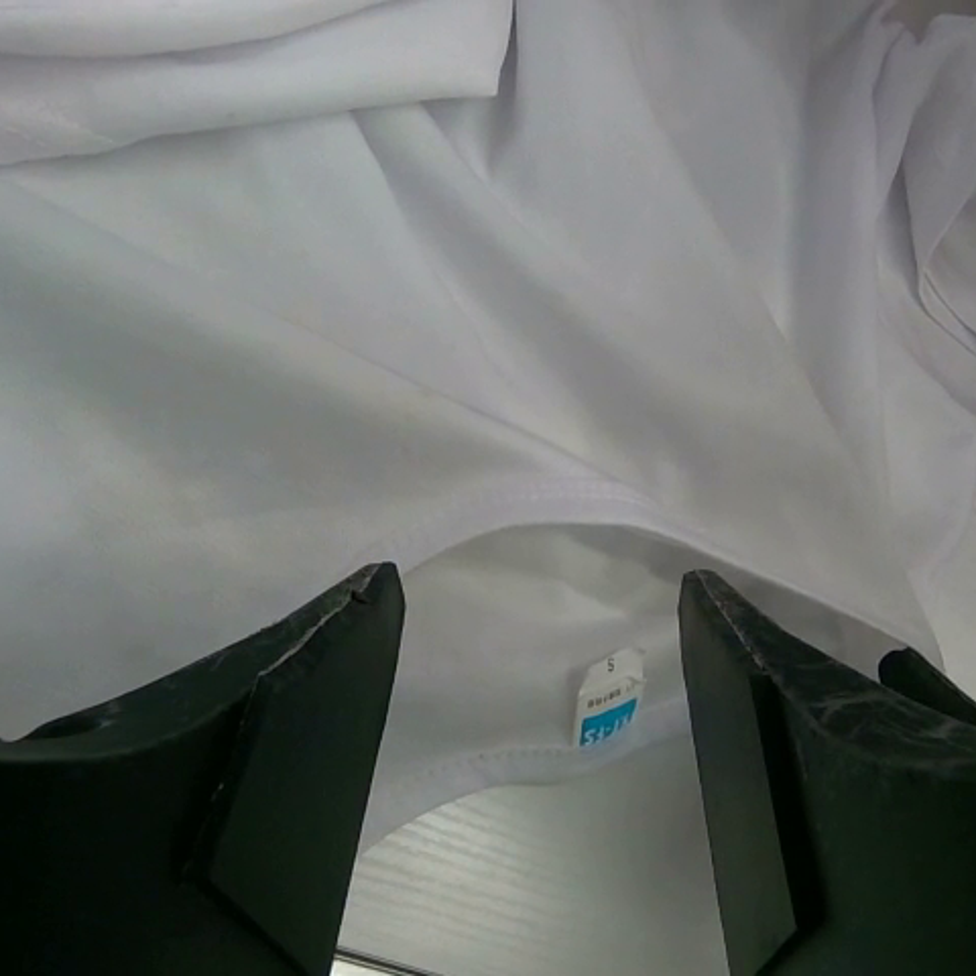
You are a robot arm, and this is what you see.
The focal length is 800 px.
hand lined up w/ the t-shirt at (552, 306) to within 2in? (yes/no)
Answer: Yes.
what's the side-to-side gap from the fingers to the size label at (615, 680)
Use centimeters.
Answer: 1.9cm right.
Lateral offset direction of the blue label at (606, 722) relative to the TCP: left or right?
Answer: Right.
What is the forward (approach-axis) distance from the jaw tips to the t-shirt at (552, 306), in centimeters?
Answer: 11.0cm.
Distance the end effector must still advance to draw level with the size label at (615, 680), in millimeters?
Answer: 25mm.
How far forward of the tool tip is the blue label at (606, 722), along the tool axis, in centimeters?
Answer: 1.4cm.
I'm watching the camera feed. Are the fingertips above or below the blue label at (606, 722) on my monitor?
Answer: Above.
